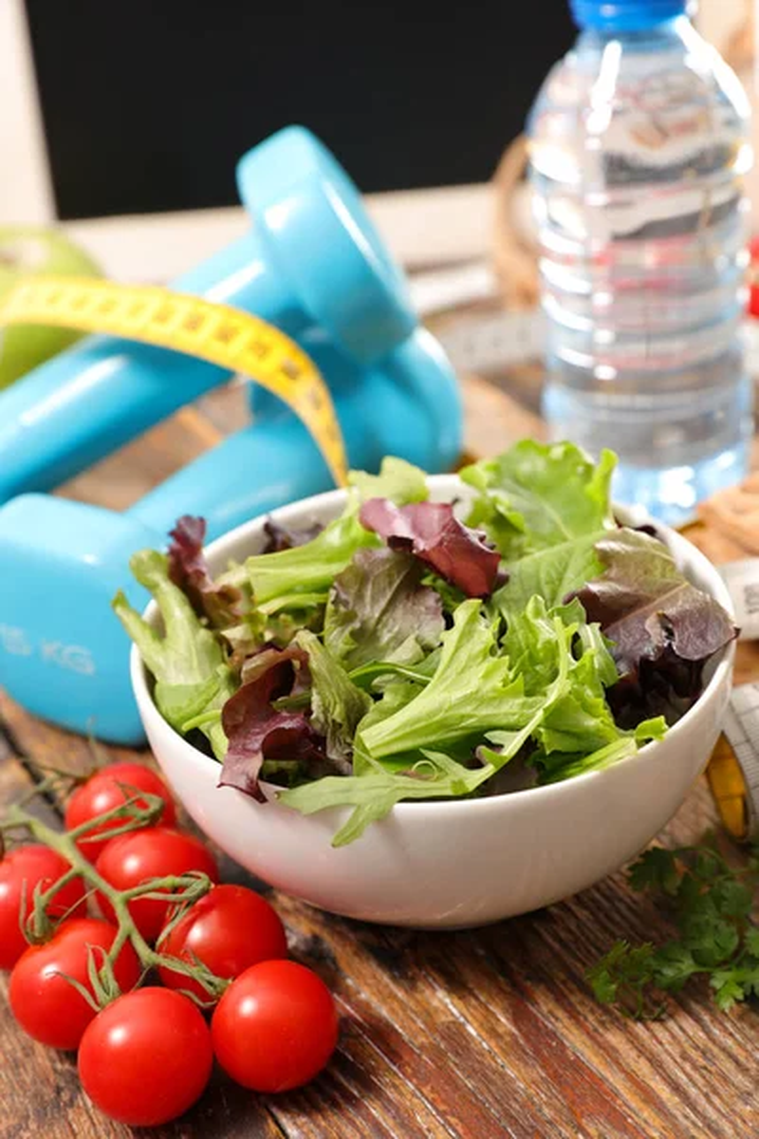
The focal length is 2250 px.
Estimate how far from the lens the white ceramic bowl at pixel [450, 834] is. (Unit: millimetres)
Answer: 500 mm
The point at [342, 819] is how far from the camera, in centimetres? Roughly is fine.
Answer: 50 cm
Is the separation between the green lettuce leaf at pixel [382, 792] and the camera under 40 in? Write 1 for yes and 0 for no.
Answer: 1
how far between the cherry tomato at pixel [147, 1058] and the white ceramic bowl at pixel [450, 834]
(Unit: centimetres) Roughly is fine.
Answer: 8 cm
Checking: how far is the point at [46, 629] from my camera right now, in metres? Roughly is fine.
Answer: 0.64 m
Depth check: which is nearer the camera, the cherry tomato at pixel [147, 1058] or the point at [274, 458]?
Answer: the cherry tomato at pixel [147, 1058]
